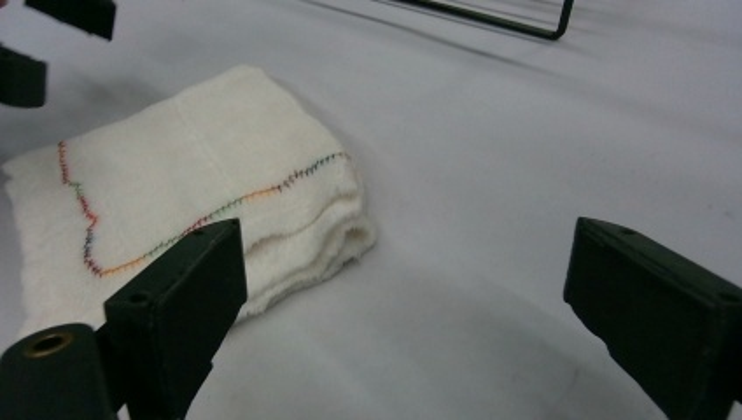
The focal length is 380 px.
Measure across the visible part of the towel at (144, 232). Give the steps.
Physical size ≈ 15.5 cm
Endpoints: (23, 282), (344, 150)
Apparent size = √((344 − 23)² + (282 − 150)²) = 347 px
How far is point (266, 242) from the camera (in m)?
0.154
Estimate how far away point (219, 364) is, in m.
0.131
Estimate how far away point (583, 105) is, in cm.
16.9
